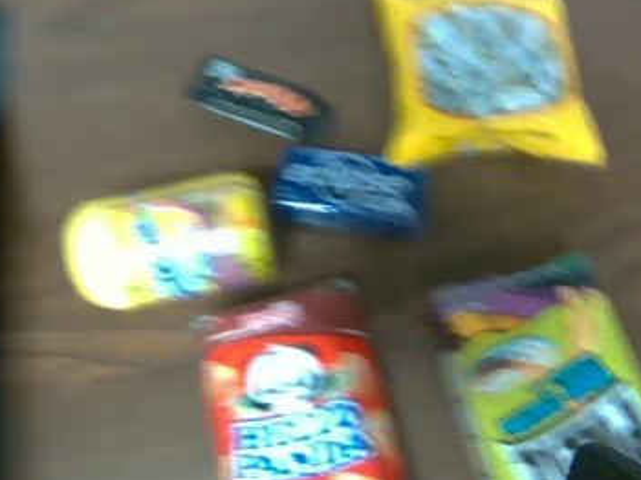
the blue packet seen at column 339, row 189_width (cm)	4.0
the blue packet seen at column 339, row 189 max extent (cm)	7.9
